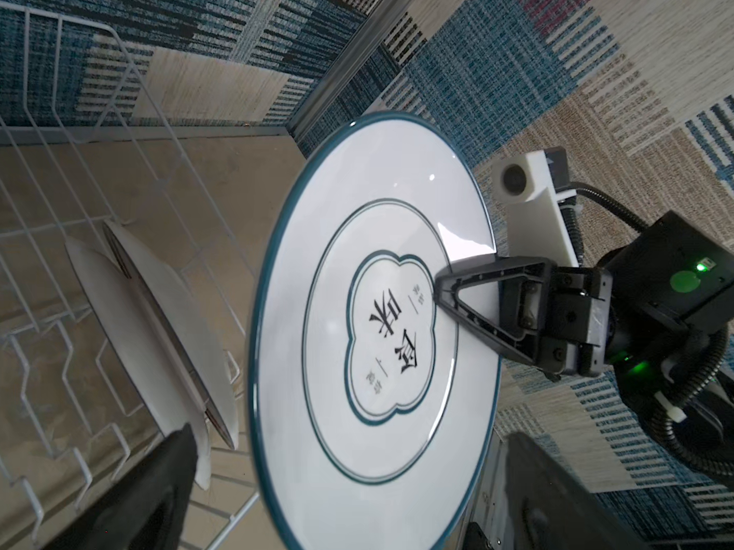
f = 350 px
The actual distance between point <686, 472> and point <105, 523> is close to 84.8 centimetres.
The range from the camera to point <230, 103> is 57.5 centimetres.
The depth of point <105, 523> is 6.1 centimetres.
